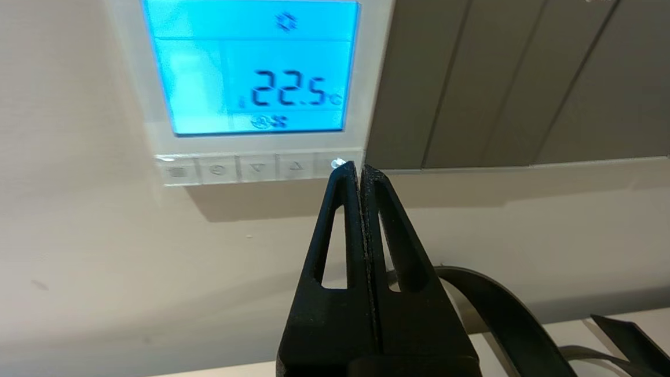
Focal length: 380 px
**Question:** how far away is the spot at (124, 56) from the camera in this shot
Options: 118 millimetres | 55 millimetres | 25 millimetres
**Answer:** 118 millimetres

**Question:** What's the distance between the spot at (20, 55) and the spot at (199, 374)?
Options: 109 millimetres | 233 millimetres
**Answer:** 233 millimetres

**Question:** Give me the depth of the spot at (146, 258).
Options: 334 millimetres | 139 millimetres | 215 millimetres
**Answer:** 215 millimetres

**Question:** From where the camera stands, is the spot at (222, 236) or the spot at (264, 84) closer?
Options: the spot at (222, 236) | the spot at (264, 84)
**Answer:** the spot at (264, 84)

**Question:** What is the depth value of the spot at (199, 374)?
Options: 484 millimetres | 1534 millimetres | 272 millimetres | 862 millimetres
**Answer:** 272 millimetres

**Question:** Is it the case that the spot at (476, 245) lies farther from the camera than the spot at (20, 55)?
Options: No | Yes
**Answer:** Yes

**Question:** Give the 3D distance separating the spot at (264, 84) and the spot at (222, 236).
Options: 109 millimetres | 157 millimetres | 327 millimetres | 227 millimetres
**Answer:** 109 millimetres

